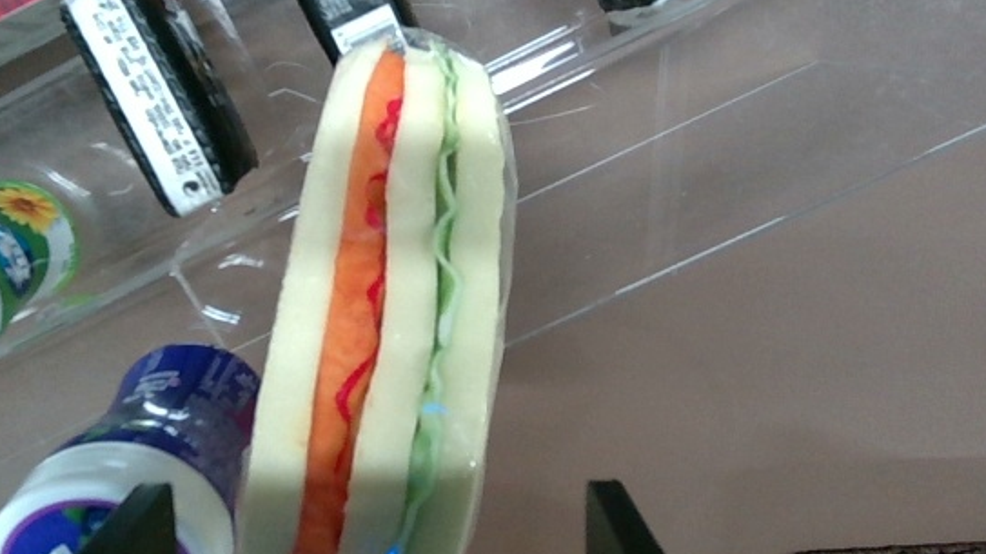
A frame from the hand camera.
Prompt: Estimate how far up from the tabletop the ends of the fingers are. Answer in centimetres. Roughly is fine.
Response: 23 centimeters

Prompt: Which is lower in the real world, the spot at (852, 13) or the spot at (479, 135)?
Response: the spot at (852, 13)

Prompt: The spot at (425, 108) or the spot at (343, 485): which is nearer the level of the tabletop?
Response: the spot at (425, 108)

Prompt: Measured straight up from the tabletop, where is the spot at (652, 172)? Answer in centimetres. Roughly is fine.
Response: 0 centimeters

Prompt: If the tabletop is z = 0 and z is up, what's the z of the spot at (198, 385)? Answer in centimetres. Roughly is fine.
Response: 17 centimeters

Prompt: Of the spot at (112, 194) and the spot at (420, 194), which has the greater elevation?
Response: the spot at (420, 194)

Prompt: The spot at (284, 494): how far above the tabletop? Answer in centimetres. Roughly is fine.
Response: 24 centimeters

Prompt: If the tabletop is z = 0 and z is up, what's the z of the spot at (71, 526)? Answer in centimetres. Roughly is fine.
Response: 23 centimeters

